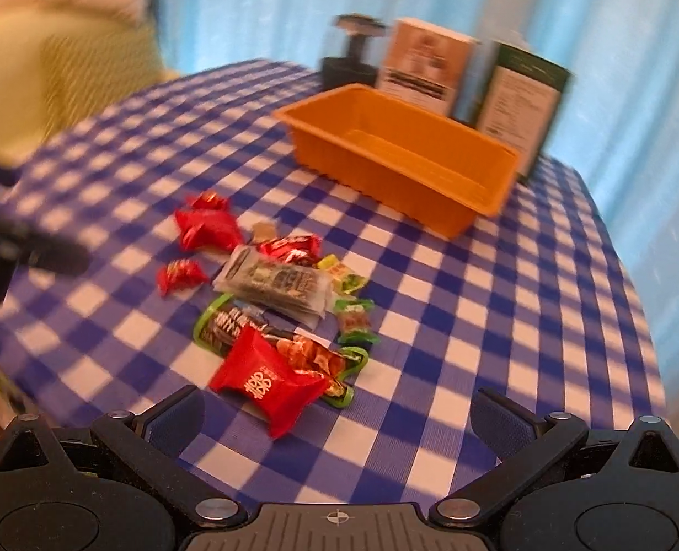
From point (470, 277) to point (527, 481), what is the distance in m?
0.345

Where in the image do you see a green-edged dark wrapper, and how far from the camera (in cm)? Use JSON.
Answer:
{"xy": [233, 330], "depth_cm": 26.5}

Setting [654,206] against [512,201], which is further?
[654,206]

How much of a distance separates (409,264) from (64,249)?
0.984 feet

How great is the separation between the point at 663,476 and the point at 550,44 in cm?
97.8

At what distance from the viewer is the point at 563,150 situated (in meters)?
0.780

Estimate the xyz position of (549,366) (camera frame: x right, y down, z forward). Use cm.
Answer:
(18.1, 7.7, 31.8)

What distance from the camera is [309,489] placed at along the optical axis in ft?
0.686

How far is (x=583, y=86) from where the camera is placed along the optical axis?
0.682m

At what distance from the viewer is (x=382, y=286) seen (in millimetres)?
354

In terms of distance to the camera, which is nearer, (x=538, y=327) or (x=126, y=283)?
(x=126, y=283)

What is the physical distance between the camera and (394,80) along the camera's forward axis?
65.7 centimetres

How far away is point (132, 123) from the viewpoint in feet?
1.666

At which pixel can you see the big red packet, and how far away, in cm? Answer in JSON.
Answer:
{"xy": [272, 383], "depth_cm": 22.8}

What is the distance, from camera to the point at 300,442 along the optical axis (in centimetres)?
23.2

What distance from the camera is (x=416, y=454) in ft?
0.783

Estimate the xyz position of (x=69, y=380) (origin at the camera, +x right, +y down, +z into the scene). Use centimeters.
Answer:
(-17.3, 6.6, 21.8)

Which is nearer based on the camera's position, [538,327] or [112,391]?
[112,391]

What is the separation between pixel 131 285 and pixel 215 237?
0.081m
